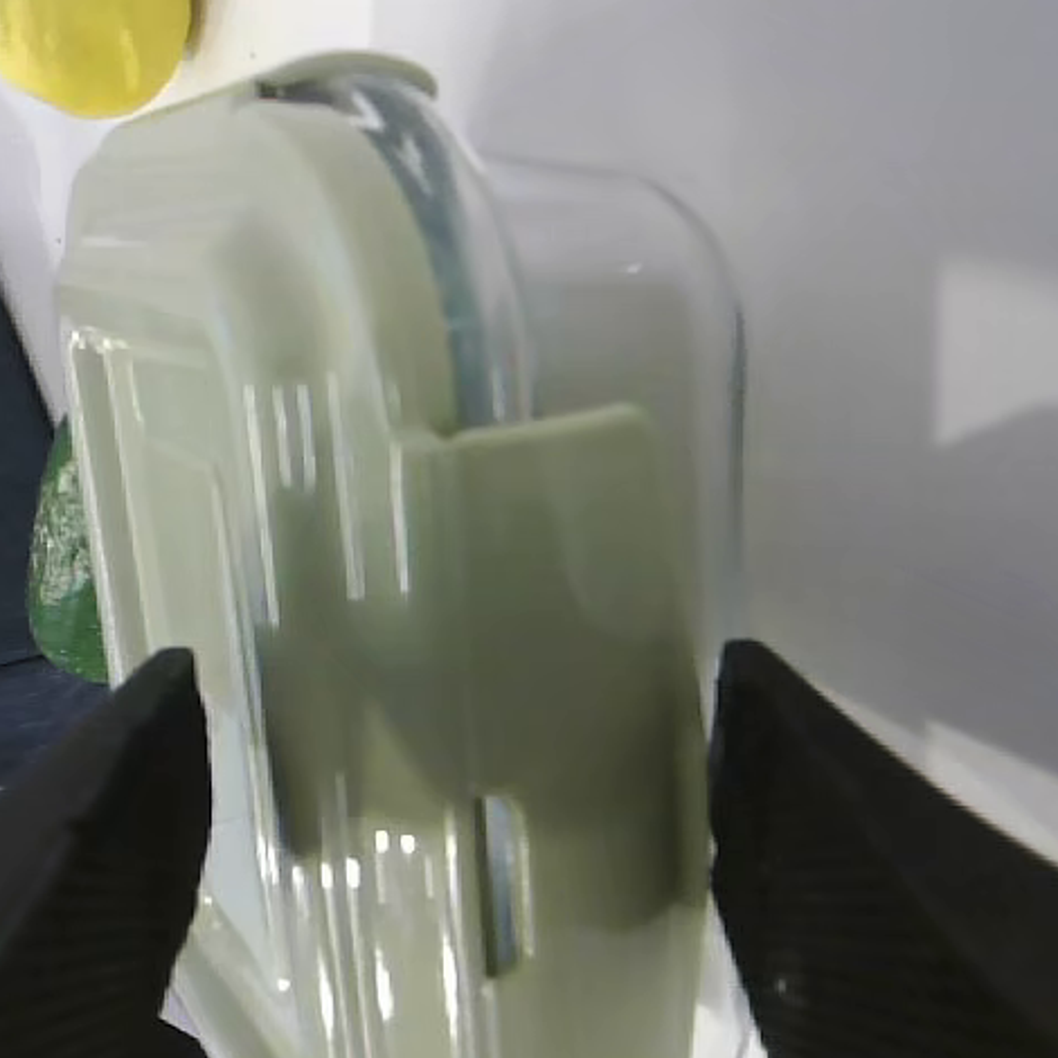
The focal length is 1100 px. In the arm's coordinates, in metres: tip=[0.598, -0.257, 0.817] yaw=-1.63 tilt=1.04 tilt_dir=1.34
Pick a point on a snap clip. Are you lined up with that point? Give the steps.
Snap clip: at (570, 667)
Where the gripper would land, going straight down: (452, 722)
Offset right in the picture: about 0.023 m
Offset up in the picture: about 0.016 m
Picture right, in the arm's axes = (cos(yaw), sin(yaw)) = (cos(-1.63), sin(-1.63)) = (-0.059, -0.998)
Picture up, in the arm's axes = (-sin(yaw), cos(yaw)) = (0.998, -0.059)
Move = offset right * picture right + offset up * picture up = 0.023 * (-0.059, -0.998) + 0.016 * (0.998, -0.059) = (0.015, -0.024) m
New position = tip + move = (0.598, -0.257) + (0.015, -0.024) = (0.613, -0.281) m
Distance to move = sqrt(0.015^2 + (-0.024)^2) = 0.028 m
Lined up (within 0.02 m)? 0.028 >= 0.02, so no
